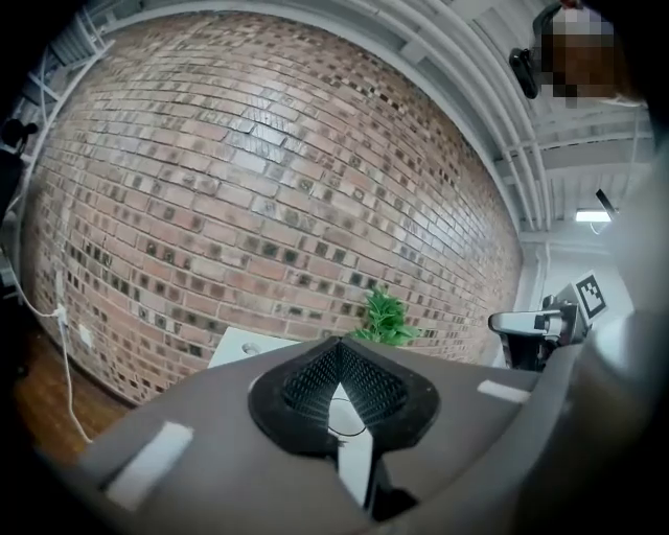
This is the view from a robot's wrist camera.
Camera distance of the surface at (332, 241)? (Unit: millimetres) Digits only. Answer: 541
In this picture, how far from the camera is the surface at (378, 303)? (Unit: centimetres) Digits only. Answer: 53.0
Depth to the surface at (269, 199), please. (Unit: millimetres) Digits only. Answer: 449
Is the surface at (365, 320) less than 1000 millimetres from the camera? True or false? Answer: True.
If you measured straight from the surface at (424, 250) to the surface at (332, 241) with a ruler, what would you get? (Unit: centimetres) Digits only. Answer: 47.8
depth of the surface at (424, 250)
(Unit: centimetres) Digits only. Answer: 71.3
